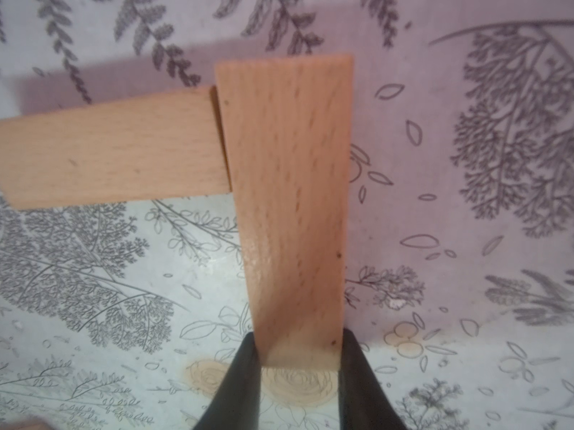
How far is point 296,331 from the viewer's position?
80 millimetres

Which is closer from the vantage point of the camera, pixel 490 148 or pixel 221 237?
pixel 490 148

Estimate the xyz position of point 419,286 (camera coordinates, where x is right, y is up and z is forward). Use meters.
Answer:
(0.046, -0.023, 0.082)

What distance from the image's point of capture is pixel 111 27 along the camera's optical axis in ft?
0.220

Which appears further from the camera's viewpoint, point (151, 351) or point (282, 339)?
point (151, 351)

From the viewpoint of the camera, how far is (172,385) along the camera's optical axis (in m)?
0.133

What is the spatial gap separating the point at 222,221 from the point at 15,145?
0.058 m

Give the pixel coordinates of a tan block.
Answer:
(292, 208)

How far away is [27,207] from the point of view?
0.263ft

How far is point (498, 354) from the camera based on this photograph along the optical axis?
0.087 metres

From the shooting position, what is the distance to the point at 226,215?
8.5cm

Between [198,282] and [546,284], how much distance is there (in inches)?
4.77

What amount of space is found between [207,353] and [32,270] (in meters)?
0.086

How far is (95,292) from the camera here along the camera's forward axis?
11.4 cm

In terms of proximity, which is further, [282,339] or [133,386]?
[133,386]

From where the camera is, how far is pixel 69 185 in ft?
0.238

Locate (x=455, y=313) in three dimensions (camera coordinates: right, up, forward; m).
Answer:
(0.060, -0.033, 0.083)
